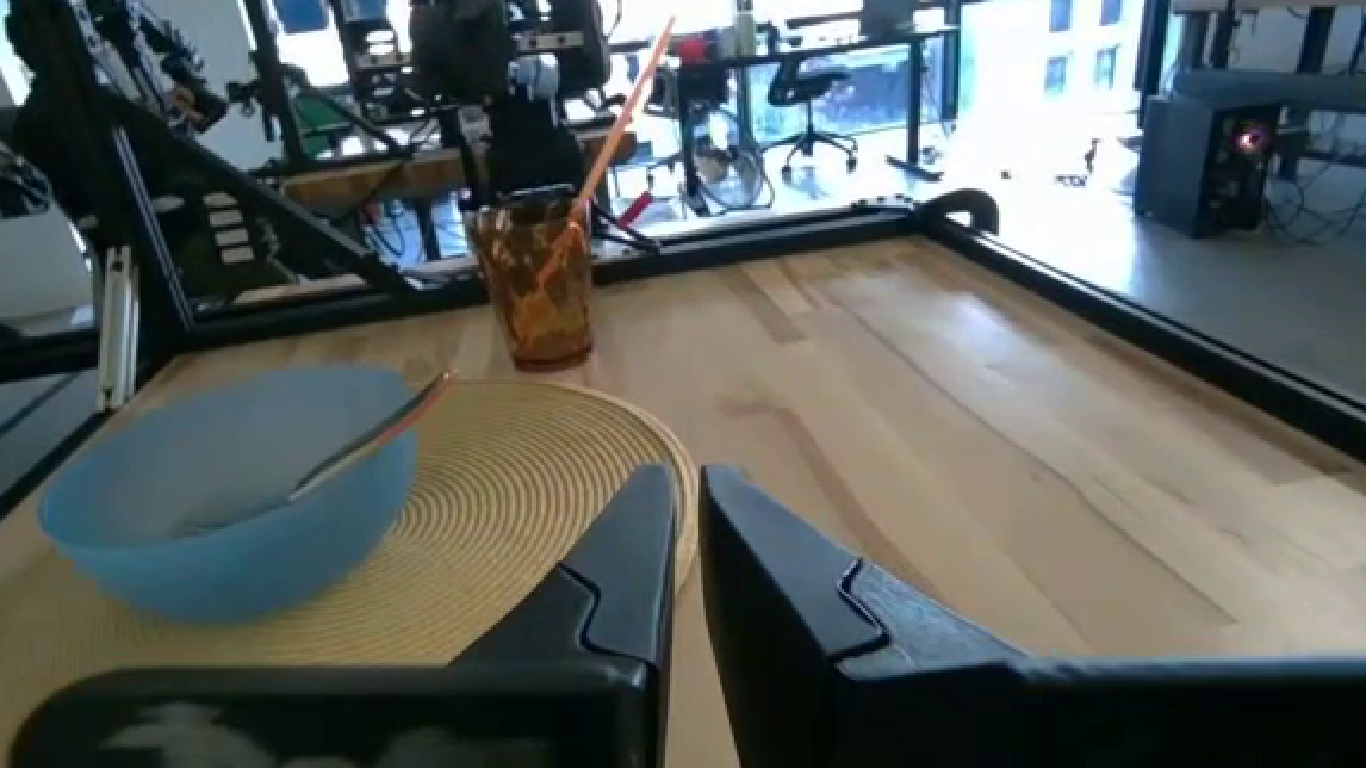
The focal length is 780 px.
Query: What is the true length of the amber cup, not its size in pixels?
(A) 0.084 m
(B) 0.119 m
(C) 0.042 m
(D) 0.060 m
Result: B
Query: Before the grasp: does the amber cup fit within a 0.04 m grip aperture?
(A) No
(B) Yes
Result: A
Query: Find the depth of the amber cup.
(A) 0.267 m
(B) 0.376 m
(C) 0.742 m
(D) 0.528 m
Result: D
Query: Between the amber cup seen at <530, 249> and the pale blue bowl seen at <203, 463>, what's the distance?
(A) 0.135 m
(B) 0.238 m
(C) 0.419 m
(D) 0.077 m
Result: B
